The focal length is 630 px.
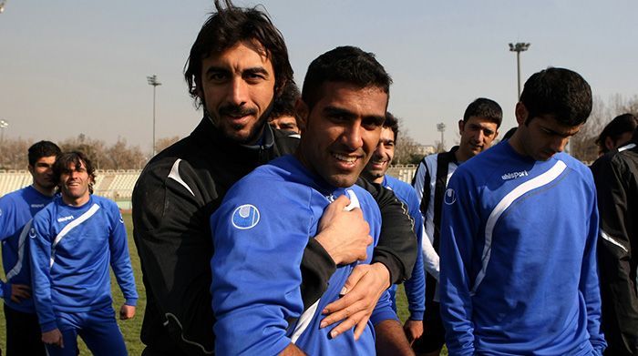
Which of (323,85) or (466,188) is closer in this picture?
(323,85)

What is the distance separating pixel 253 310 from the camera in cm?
172

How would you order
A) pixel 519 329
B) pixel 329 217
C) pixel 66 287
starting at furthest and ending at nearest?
1. pixel 66 287
2. pixel 519 329
3. pixel 329 217

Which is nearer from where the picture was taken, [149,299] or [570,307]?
[149,299]

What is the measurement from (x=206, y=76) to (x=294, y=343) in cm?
106

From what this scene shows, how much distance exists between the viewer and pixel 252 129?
239 cm

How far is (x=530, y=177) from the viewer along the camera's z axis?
3.67m

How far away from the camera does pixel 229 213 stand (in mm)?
1831

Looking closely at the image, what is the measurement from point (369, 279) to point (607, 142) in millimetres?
5353

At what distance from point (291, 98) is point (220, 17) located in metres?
1.34

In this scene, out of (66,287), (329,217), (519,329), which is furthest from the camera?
(66,287)

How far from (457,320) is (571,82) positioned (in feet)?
5.01

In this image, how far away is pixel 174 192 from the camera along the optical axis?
2053 millimetres

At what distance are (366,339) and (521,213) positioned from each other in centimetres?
173

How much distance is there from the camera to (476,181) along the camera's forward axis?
370cm

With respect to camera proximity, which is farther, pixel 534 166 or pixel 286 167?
pixel 534 166

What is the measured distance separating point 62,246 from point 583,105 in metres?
4.88

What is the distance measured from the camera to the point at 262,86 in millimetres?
2436

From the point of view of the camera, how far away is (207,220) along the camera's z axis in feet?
6.88

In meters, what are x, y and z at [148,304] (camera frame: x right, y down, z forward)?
(-0.64, 0.48, 2.38)

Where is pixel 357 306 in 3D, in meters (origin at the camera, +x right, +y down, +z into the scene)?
(0.13, 0.42, 2.08)

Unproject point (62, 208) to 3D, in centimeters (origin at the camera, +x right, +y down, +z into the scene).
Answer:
(-253, 30, 624)

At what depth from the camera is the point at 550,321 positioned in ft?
11.4
